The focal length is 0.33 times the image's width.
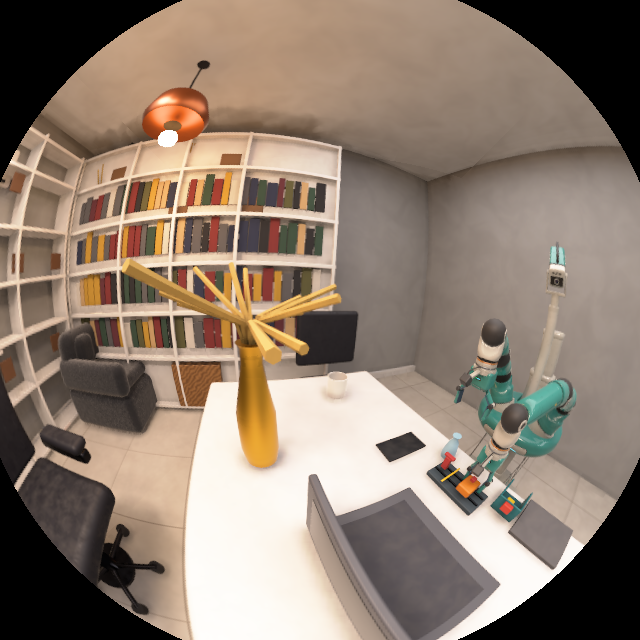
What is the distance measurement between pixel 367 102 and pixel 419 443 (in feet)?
7.504

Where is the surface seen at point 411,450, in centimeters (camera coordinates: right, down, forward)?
(29.7, 42.4, 54.6)

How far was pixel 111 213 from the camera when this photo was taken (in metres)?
1.018

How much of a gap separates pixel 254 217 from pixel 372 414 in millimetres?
1607

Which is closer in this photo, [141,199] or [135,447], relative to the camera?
[135,447]

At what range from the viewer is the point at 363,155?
1.972 m

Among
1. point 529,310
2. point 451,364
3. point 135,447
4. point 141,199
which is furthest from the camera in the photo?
point 451,364

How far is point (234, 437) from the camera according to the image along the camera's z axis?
22.84 inches

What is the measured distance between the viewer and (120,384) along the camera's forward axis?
989mm

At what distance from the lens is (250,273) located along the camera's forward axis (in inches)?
63.64

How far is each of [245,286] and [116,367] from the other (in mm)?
1410

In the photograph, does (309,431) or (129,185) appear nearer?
(309,431)

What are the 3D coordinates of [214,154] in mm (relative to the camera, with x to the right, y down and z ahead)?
(-909, -1426, 1248)

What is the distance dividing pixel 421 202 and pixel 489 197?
102.6 cm

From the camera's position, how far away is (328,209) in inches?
66.61

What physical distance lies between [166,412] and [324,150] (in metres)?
2.917

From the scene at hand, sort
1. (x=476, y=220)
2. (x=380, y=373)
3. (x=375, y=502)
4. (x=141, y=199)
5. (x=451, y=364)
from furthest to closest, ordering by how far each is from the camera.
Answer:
(x=380, y=373) → (x=451, y=364) → (x=476, y=220) → (x=141, y=199) → (x=375, y=502)

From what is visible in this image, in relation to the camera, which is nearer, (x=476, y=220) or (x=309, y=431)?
(x=309, y=431)

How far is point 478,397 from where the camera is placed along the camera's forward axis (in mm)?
1784

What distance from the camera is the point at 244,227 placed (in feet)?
4.905

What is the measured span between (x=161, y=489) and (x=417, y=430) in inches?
60.38

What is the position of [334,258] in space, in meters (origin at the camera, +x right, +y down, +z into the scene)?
(0.125, -0.529, 1.752)

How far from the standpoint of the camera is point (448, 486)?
368mm
